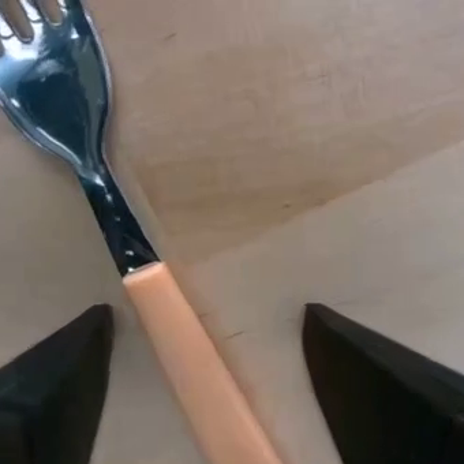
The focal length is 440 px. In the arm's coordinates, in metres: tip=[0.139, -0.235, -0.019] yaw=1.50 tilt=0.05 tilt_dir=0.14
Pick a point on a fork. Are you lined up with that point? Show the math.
Fork: pixel (128, 259)
Where the gripper would land: (211, 316)
Offset right in the image ≈ -0.019 m
Offset up in the image ≈ 0.017 m
Image right, in the arm's axes = (cos(yaw), sin(yaw)) = (cos(1.50), sin(1.50)) = (0.071, 0.997)
Image up, in the arm's axes = (-sin(yaw), cos(yaw)) = (-0.997, 0.071)
Move = offset right × image right + offset up × image up = -0.019 × (0.071, 0.997) + 0.017 × (-0.997, 0.071) = (-0.018, -0.018) m
Goal = tip + move = (0.139, -0.235) + (-0.018, -0.018) = (0.121, -0.253) m
Length of the move = √((-0.018)² + (-0.018)²) = 0.025 m
Lined up (within 0.02 m)? 0.025 ≥ 0.02, so no
